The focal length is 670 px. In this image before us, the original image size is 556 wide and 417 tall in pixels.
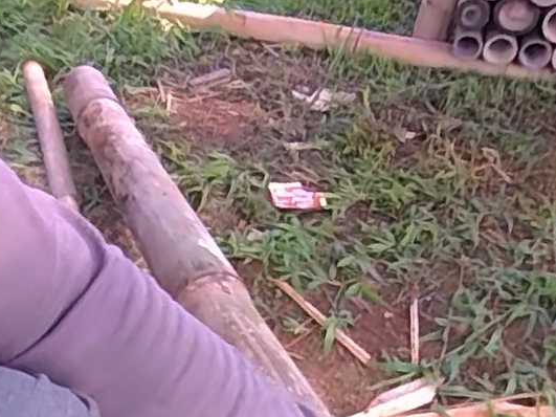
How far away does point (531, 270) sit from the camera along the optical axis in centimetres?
98.5

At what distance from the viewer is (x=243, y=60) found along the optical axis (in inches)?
58.70

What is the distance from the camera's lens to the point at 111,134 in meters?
0.992

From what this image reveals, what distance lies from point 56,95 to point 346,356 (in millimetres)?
854

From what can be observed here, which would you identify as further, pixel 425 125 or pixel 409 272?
pixel 425 125

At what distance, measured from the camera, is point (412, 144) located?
4.095 feet

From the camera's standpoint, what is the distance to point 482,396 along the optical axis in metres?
0.806

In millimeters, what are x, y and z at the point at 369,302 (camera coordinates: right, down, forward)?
(123, 128, 914)

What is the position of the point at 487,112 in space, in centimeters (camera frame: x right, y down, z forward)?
(41.6, -19.1, 136.8)

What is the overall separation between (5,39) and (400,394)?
123.4 centimetres

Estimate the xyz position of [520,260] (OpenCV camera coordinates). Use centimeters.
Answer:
(35.6, 7.7, 100.5)

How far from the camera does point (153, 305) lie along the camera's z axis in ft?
1.209

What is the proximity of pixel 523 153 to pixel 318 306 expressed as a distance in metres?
0.565

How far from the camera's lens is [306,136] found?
1256 millimetres

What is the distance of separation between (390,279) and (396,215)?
14.2cm

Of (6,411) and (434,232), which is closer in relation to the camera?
(6,411)

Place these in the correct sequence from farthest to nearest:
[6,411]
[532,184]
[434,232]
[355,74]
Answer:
[355,74] → [532,184] → [434,232] → [6,411]

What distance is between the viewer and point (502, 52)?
147.4 centimetres

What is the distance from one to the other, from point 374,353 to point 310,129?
21.23 inches

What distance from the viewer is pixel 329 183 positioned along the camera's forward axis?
3.684ft

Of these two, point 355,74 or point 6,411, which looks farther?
point 355,74

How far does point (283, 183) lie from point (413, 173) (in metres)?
0.220

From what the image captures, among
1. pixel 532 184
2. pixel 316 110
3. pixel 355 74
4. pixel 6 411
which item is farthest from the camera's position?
pixel 355 74
